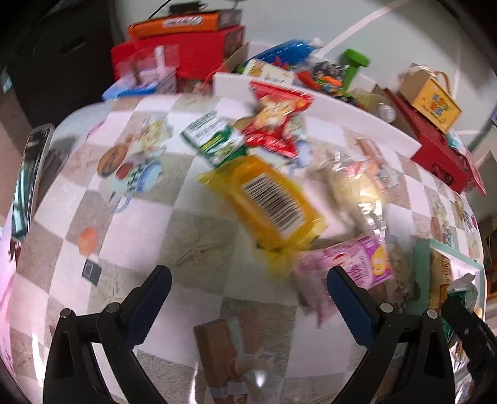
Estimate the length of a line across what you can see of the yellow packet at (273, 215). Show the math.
True size: about 9.0 cm
Opposite edges: (231, 161), (300, 250)
Size in the image = sqrt((300 - 231)^2 + (250 - 161)^2) = 113 px
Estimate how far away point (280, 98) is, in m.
0.174
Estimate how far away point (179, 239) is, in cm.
15.8
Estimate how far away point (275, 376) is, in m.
0.114
